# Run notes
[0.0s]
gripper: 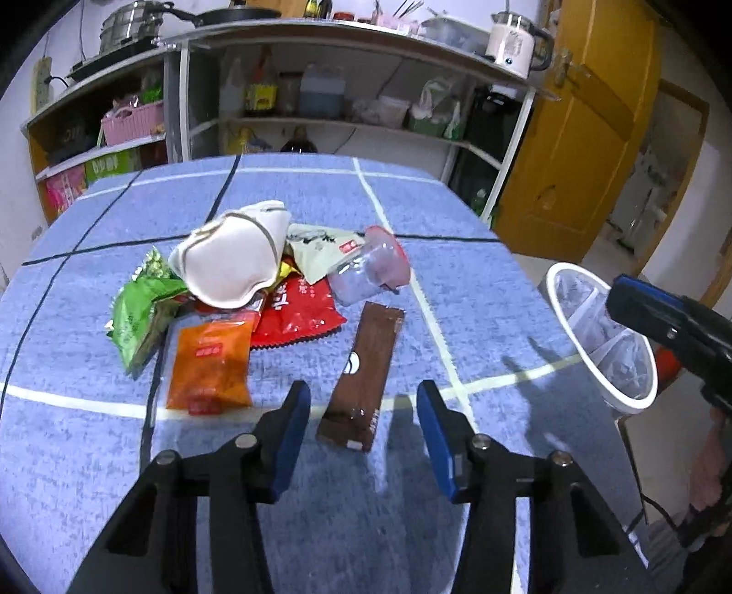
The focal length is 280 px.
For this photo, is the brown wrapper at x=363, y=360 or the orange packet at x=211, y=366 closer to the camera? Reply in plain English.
Closer: the orange packet
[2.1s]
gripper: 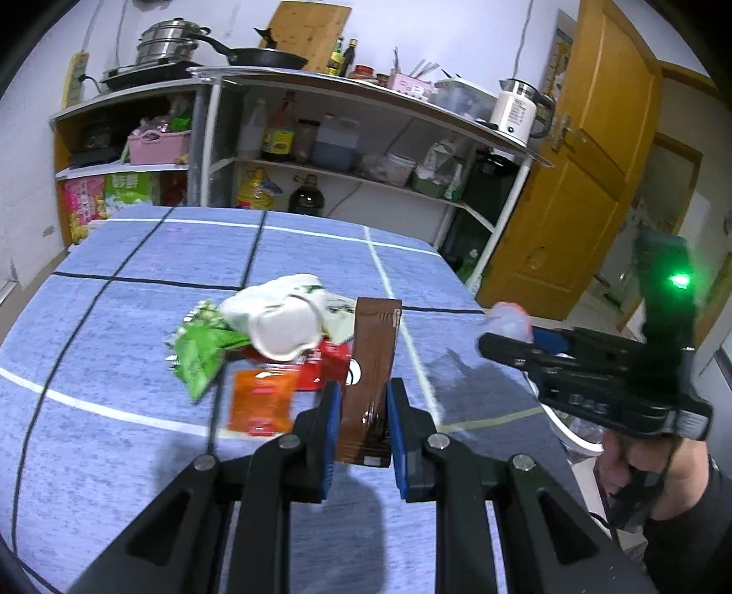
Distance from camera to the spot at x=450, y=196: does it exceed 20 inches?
Yes.
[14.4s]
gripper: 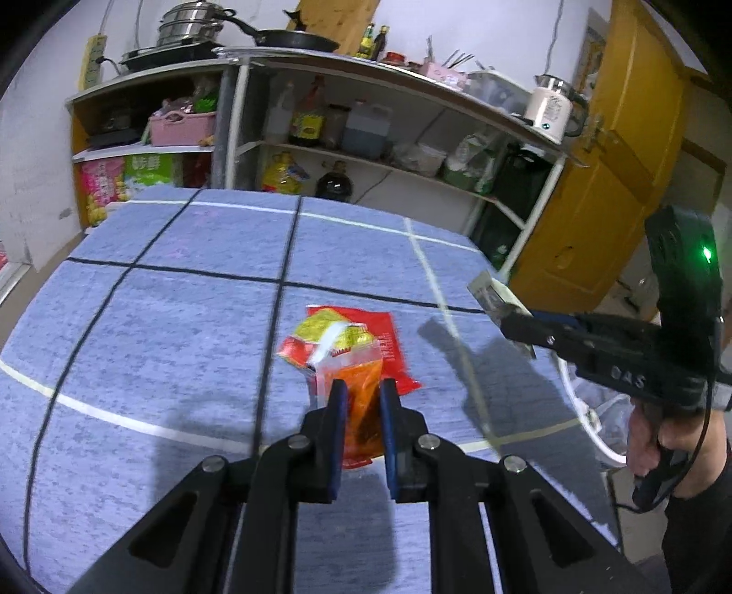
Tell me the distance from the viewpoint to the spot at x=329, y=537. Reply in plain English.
4.5 inches, roughly.
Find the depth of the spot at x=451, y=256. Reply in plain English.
Looks like 15.3 inches.
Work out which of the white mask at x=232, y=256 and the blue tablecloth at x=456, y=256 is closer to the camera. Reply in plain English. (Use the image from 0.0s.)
The white mask sits closer.
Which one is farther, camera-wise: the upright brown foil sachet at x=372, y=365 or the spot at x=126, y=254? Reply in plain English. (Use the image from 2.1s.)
The spot at x=126, y=254, it's more distant.
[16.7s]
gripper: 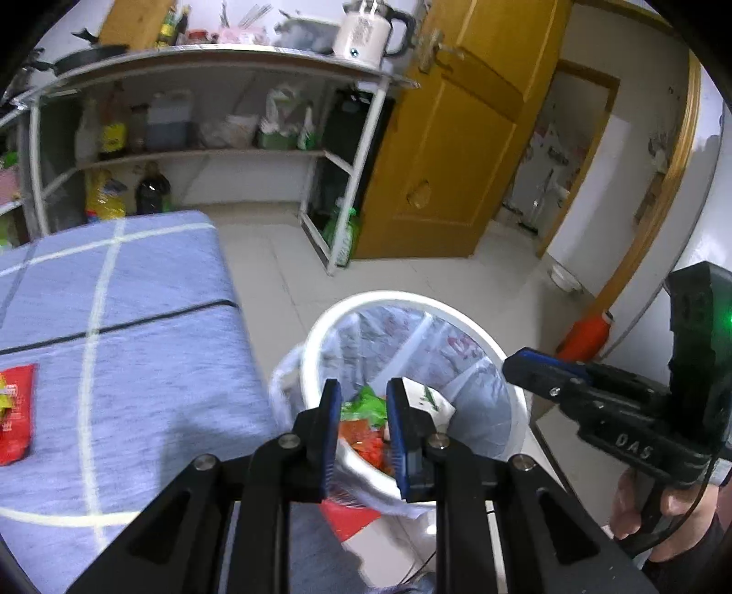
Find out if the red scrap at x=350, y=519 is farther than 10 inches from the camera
Yes.
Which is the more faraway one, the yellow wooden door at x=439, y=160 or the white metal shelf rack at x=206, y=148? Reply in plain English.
The yellow wooden door is farther.
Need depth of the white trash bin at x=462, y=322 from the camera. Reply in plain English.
About 13.3 inches.
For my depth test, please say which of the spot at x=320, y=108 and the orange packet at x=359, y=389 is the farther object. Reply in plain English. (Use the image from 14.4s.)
The spot at x=320, y=108 is the farther one.
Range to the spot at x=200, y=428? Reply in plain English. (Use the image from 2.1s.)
That's 6.0 inches.
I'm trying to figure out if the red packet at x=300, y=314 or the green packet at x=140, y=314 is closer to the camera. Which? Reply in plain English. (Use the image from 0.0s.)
The green packet is closer.
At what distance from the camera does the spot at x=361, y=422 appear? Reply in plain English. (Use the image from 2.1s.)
Approximately 4.4 inches.
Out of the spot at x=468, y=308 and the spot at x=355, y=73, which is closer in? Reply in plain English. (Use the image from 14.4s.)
It's the spot at x=468, y=308.
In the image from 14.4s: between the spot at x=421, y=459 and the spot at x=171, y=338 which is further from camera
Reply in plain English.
The spot at x=171, y=338 is the farther one.
